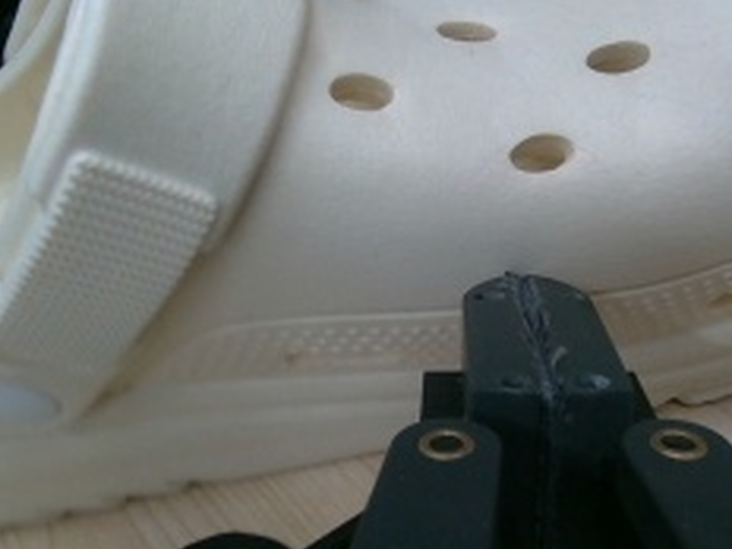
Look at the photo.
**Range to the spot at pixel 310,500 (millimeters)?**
144

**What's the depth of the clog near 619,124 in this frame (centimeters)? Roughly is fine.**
9

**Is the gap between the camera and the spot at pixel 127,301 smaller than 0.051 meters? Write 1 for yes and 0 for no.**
0

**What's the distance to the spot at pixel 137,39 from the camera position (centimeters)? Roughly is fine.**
9

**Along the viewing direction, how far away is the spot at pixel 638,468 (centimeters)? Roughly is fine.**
6

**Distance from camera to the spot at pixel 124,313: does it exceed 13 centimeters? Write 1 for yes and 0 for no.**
0

